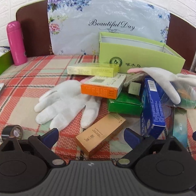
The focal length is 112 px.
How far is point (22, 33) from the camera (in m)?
0.34
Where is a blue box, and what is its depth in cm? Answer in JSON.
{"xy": [152, 105], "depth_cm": 13.6}
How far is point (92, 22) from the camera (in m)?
0.34
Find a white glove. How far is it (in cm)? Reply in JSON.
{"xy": [65, 105], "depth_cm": 21.2}
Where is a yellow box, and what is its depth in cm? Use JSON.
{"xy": [92, 70], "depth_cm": 24.6}
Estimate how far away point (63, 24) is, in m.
0.34
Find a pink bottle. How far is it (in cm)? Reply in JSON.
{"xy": [16, 44], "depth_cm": 33.2}
